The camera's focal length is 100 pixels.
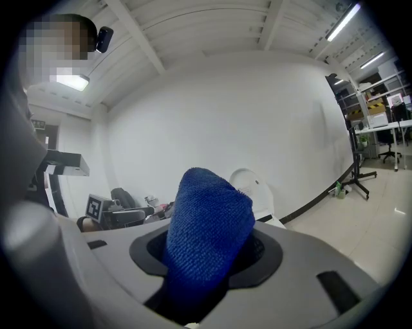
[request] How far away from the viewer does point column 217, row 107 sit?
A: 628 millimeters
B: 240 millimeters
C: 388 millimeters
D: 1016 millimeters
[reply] D: 1016 millimeters
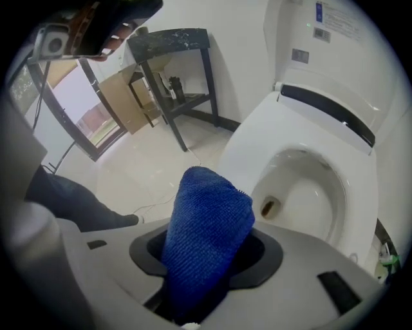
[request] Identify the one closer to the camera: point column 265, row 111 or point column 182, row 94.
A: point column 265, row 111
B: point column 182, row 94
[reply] A: point column 265, row 111
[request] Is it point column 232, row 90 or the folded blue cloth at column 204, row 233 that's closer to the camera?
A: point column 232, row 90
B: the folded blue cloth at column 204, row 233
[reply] B: the folded blue cloth at column 204, row 233
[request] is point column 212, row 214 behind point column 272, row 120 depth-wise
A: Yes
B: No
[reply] B: No
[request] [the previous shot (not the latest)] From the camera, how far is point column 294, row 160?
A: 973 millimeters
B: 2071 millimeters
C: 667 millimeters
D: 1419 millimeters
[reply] A: 973 millimeters
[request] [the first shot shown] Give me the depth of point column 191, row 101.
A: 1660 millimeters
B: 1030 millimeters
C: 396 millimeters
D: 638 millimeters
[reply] B: 1030 millimeters
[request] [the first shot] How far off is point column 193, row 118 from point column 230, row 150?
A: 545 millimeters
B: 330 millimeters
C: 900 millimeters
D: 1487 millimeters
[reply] A: 545 millimeters
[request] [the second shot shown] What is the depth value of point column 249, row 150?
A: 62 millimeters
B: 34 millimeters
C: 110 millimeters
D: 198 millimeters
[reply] D: 198 millimeters
